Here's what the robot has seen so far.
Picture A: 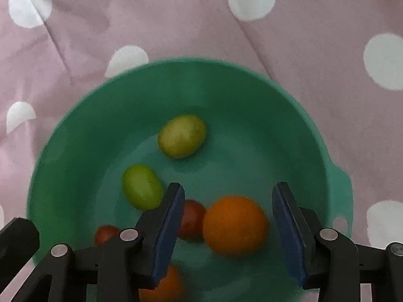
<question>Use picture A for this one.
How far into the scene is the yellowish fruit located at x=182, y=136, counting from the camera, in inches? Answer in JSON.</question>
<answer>{"answer_in": 8.0}</answer>
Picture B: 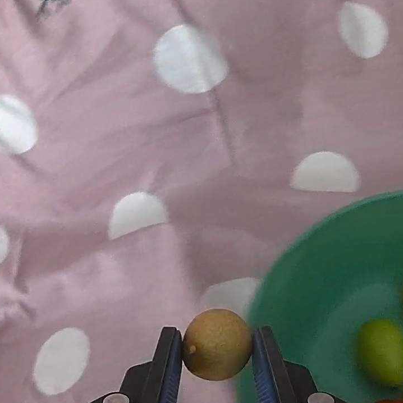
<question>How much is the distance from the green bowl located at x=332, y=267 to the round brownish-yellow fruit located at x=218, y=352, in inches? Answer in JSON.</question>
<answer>{"answer_in": 5.0}</answer>
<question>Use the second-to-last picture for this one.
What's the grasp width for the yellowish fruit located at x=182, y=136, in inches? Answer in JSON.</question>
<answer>{"answer_in": 1.8}</answer>
